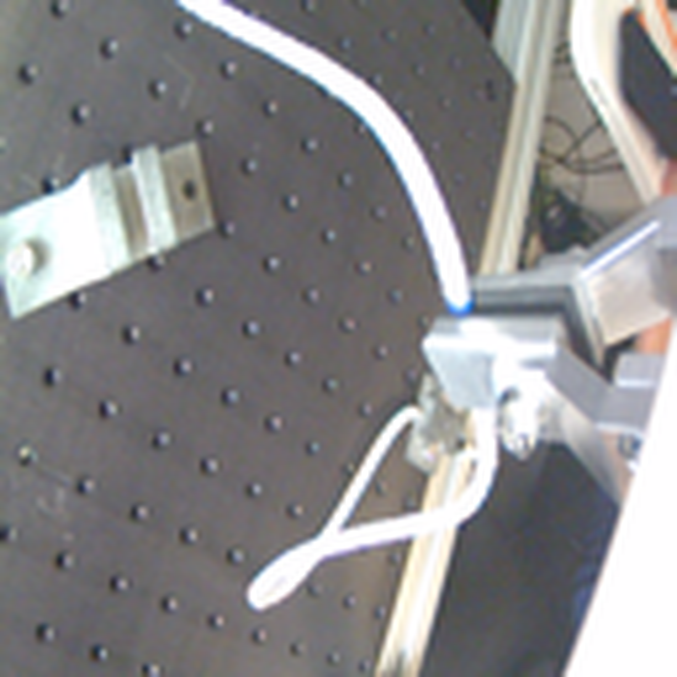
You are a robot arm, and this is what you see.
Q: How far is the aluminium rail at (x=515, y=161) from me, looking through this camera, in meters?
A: It's roughly 0.39 meters from the lens.
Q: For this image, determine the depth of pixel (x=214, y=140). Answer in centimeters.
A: Approximately 24 centimeters.
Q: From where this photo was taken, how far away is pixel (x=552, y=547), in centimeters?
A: Looks like 44 centimeters.
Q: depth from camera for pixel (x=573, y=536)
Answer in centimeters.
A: Close to 46 centimeters.
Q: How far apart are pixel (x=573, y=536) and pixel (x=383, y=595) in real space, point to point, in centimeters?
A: They're about 25 centimeters apart.
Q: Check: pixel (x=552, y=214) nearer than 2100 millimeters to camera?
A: Yep
